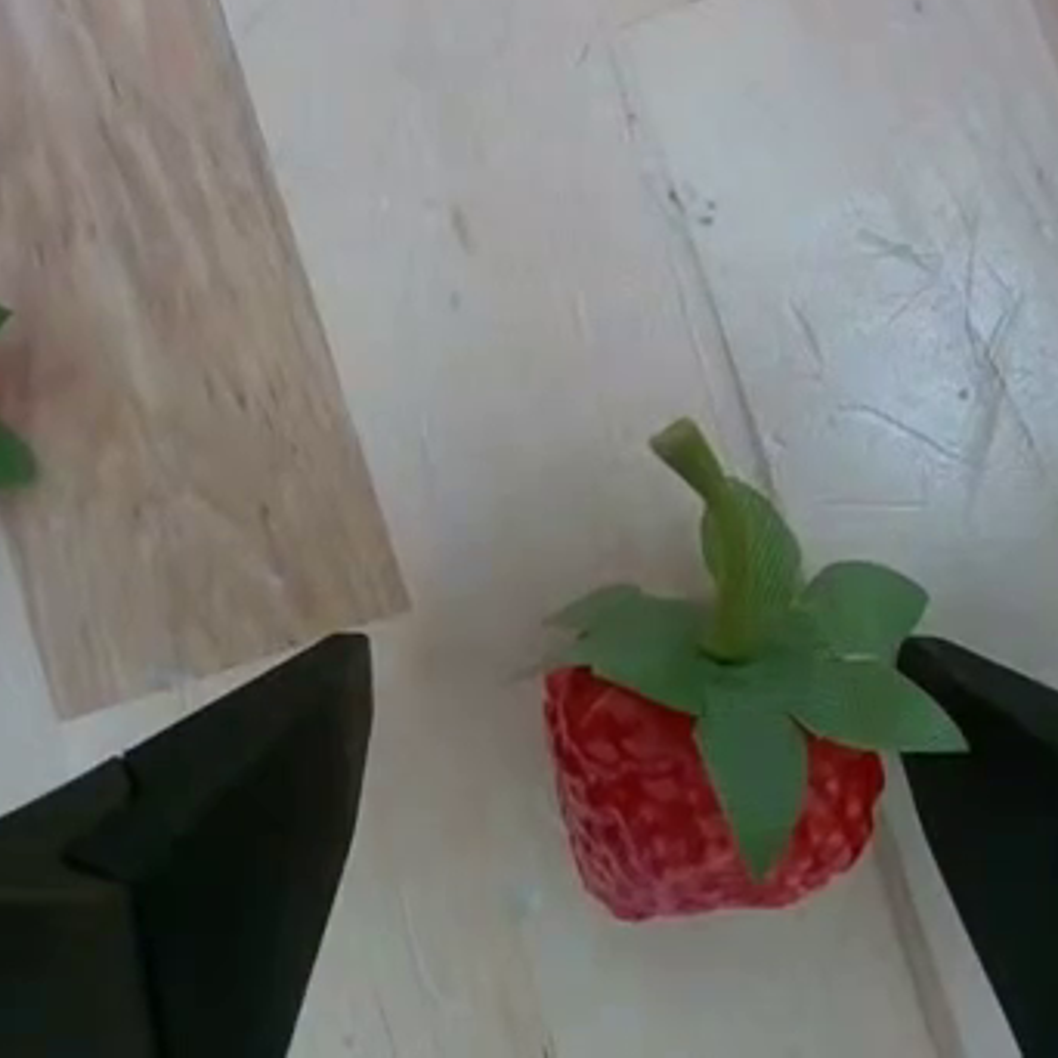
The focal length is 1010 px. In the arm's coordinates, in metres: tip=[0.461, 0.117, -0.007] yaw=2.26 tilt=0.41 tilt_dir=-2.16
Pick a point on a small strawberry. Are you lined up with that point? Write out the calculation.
Small strawberry: at (719, 753)
Spot straight below the gripper: (641, 675)
Offset right in the image ≈ 0.007 m
Offset up in the image ≈ -0.002 m
Image right, in the arm's axes = (cos(yaw), sin(yaw)) = (cos(2.26), sin(2.26)) = (-0.636, 0.772)
Image up, in the arm's axes = (-sin(yaw), cos(yaw)) = (-0.772, -0.636)
Move = offset right × image right + offset up × image up = 0.007 × (-0.636, 0.772) + (-0.002) × (-0.772, -0.636) = (-0.003, 0.007) m
Target = tip + move = (0.461, 0.117) + (-0.003, 0.007) = (0.458, 0.124) m
Length of the move = √((-0.003)² + 0.007²) = 0.008 m
Lined up (within 0.02 m)? 0.008 < 0.02, so yes
